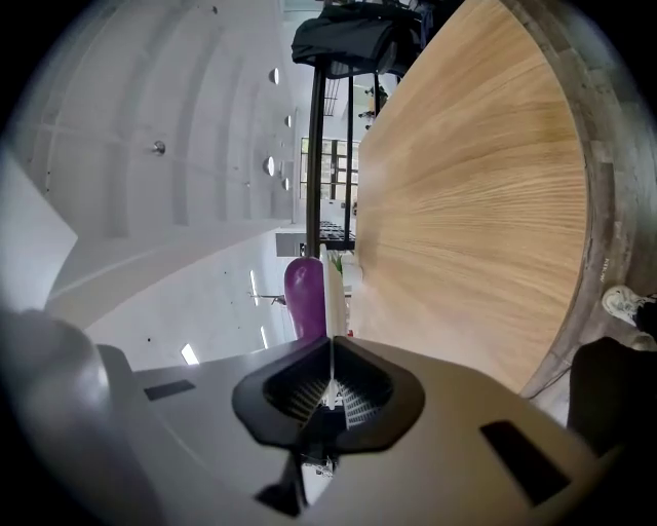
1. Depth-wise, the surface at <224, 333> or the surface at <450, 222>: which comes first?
surface at <450, 222>
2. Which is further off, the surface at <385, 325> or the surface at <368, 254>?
surface at <368, 254>
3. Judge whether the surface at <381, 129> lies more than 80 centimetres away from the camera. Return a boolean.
false
